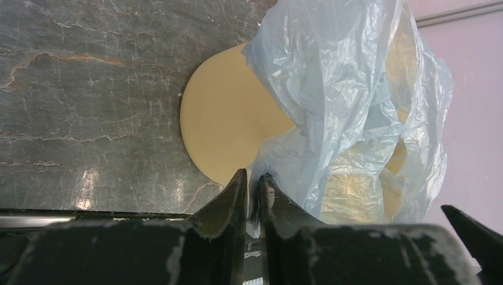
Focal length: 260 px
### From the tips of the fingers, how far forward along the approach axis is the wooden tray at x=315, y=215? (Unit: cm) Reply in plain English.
I can't tell, because I don't see any wooden tray.

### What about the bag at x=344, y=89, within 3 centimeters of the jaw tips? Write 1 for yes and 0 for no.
0

